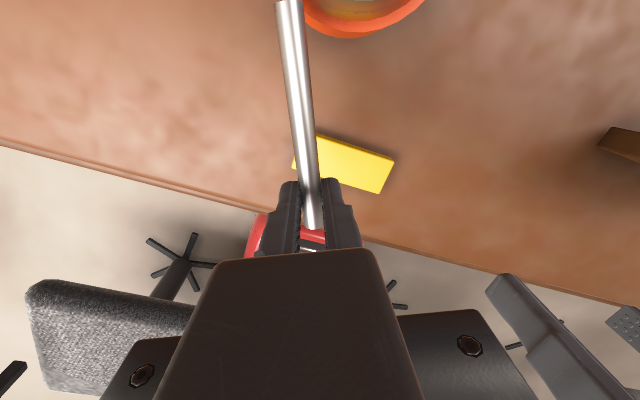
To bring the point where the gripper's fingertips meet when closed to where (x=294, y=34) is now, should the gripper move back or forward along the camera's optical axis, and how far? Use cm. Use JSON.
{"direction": "back", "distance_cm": 4.9}

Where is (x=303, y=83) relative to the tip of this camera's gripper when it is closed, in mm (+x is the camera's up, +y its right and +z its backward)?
(52, -2, 38)

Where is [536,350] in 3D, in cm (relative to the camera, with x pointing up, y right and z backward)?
(-6.4, 9.3, -11.3)

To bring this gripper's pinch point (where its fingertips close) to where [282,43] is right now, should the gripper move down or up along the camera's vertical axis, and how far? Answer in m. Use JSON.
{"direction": "up", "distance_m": 0.067}

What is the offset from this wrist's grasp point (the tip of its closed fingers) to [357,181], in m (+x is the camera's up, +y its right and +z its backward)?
(0.012, 0.042, -0.082)

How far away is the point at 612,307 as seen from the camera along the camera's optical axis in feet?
5.00

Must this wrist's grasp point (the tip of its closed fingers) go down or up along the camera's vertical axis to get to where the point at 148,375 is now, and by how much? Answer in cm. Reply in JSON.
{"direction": "down", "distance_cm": 4.1}

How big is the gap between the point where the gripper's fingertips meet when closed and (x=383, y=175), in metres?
0.10

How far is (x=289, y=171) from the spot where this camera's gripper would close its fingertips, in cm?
9.6

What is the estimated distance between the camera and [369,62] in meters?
0.22

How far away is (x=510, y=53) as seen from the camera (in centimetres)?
21.7

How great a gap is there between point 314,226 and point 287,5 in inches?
4.57

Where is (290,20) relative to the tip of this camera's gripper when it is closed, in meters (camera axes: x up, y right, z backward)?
(0.074, -0.007, 0.051)

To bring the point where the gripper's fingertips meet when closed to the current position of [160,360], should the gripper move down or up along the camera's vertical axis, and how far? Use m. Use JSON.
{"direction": "down", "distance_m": 0.040}

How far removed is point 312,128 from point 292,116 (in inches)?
0.48

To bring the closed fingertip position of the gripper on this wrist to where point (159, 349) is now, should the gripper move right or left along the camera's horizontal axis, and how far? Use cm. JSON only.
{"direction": "left", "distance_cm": 3.0}

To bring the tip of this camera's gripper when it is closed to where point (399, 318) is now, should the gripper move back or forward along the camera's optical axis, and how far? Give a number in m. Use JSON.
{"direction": "back", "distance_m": 0.108}

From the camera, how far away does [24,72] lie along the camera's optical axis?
21.1cm

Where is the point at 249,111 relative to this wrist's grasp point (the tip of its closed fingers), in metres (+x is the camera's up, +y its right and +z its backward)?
(0.072, -0.056, -0.063)
